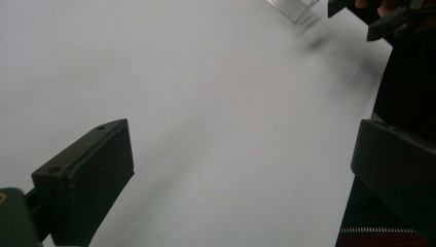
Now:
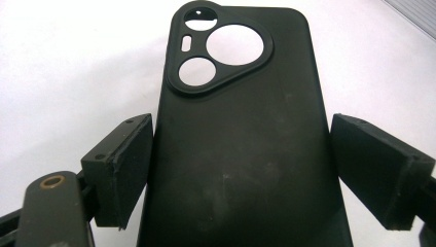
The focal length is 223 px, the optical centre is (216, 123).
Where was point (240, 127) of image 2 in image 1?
out of view
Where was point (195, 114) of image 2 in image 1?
out of view
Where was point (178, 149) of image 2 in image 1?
out of view
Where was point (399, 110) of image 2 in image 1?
[237, 44]
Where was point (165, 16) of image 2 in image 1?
out of view
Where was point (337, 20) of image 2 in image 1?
out of view
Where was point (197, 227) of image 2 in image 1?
out of view
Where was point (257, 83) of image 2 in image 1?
out of view
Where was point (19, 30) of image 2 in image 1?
out of view
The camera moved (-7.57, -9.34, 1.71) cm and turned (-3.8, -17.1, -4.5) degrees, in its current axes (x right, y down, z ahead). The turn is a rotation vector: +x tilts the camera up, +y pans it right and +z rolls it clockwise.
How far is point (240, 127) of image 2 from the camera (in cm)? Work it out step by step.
In image 1: out of view, so can't triangulate
Depth ≈ 9.6 cm
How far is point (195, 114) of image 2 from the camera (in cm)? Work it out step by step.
In image 1: out of view, so can't triangulate
Depth ≈ 9.9 cm
